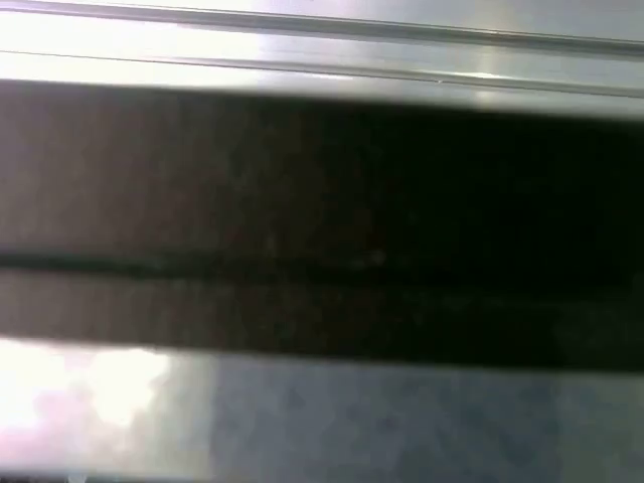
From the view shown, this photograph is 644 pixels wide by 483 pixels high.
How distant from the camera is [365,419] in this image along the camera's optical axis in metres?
0.169

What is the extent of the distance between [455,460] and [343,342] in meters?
0.070

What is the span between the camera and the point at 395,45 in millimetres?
188

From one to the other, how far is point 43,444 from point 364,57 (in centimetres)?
22.5

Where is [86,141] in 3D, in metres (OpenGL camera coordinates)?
(-0.106, 0.048, -0.178)

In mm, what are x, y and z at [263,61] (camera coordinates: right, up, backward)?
(-27, 87, -186)

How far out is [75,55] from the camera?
0.182 metres

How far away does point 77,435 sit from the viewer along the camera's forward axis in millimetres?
171

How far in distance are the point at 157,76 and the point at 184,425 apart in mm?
156

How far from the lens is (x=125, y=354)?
171 mm

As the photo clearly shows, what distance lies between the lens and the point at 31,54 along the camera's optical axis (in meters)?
0.182

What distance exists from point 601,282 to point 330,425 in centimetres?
13.2

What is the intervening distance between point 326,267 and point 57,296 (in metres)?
0.118

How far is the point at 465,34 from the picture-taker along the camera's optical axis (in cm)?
18.7

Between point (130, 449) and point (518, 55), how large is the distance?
25.1 cm

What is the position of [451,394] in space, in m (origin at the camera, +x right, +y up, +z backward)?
(0.056, -0.063, -0.170)

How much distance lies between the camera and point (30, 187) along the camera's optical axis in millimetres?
176

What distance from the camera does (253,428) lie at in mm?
170
